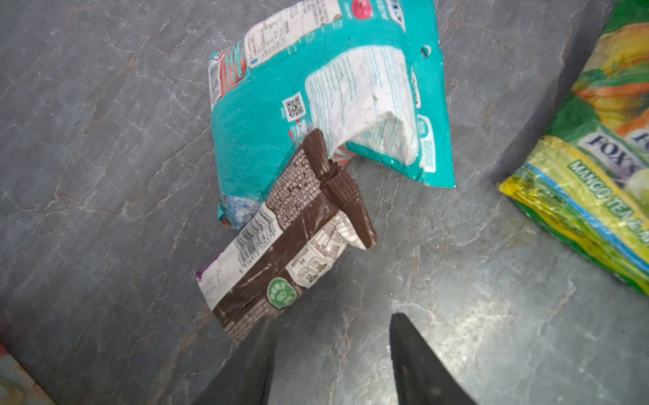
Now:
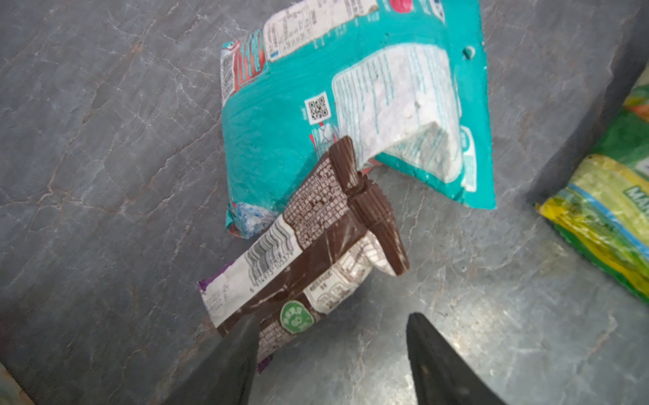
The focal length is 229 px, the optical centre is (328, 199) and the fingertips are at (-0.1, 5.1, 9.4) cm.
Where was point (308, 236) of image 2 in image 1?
[287, 218]
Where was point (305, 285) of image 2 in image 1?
[287, 262]
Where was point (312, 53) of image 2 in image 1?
[287, 59]
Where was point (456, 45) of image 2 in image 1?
[415, 45]
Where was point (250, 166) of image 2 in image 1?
[237, 162]
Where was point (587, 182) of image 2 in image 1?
[538, 160]
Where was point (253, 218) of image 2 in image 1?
[241, 209]
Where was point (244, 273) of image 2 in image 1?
[234, 257]
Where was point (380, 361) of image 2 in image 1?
[363, 335]
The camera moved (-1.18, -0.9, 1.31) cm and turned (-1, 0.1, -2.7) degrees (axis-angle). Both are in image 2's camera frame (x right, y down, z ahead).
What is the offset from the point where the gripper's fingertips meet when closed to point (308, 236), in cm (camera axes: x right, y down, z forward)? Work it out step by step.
Match in image 1: (287, 218)
Lens distortion: small
Without the rotation = (287, 218) rotated by (1, -0.1, 2.7) degrees = (286, 212)
Disparity in y = 212 - 236 = -24 px
Pixels from centre = 212 - 199 = 13 px
Depth = (focal length * move down - pixels from centre * move ahead) / disparity = (229 * (-0.9) - 13 * 1.31) / (-24) = (-206.1 - 17.03) / (-24) = -223.13 / (-24) = 9.3 cm
Right of the camera = (x - centre x) * depth / focal length = (308 - 328) * 9.3 / 229 = -0.8 cm
Down from the camera = (y - centre y) * depth / focal length = (236 - 199) * 9.3 / 229 = 1.5 cm
From the fingertips = (right, down, depth) - fingertips = (-0.8, 1.5, 9.3) - (-0.1, 5.1, 9.4) = (-0.7, -3.6, -0.1) cm
Between the fingers? no
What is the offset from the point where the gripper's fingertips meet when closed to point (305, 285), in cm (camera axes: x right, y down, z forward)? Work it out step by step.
Match in image 1: (287, 262)
Lens distortion: small
Without the rotation = (287, 262) rotated by (1, -0.1, 2.7) degrees = (284, 256)
Disparity in y = 256 - 285 = -29 px
Pixels from centre = 256 - 199 = 57 px
Depth = (focal length * move down - pixels from centre * move ahead) / disparity = (229 * (-0.9) - 57 * 1.31) / (-29) = (-206.1 - 74.67) / (-29) = -280.77 / (-29) = 9.7 cm
Right of the camera: about -1.0 cm
Down from the camera: about 3.4 cm
From the fingertips = (right, down, depth) - fingertips = (-1.0, 3.4, 9.7) - (-0.1, 5.1, 9.4) = (-0.9, -1.7, 0.3) cm
Between the fingers? maybe
